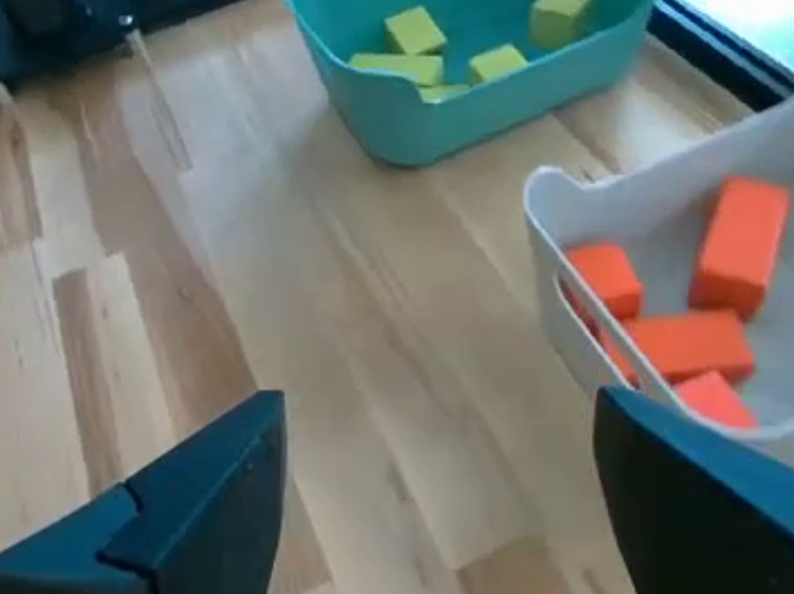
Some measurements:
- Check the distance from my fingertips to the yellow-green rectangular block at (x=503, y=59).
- 36.0 cm
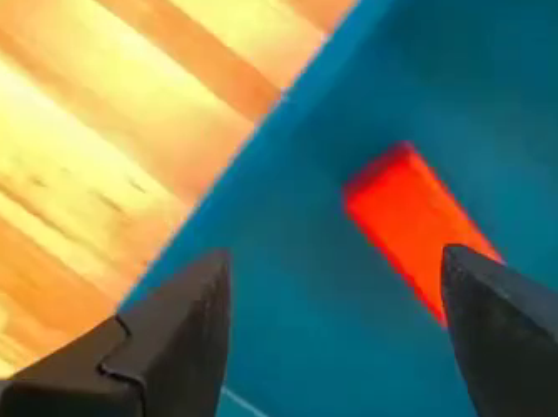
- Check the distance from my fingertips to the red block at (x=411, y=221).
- 8.3 cm
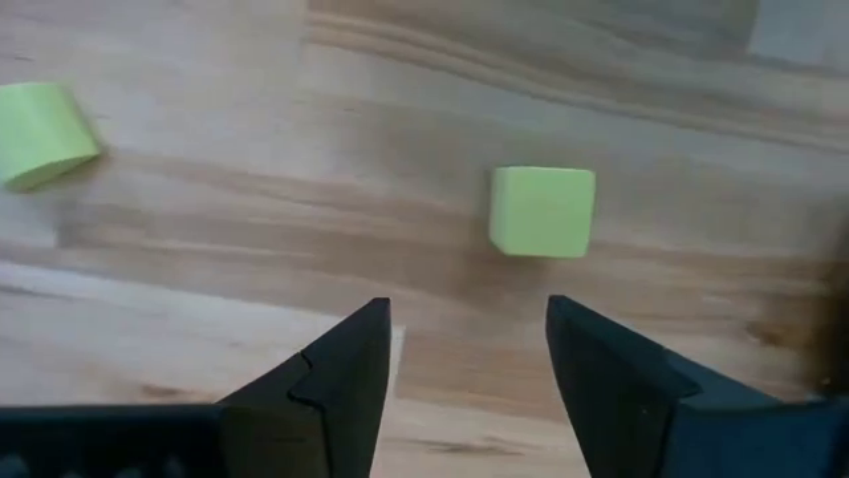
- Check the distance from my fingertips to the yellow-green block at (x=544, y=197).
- 5.4 cm
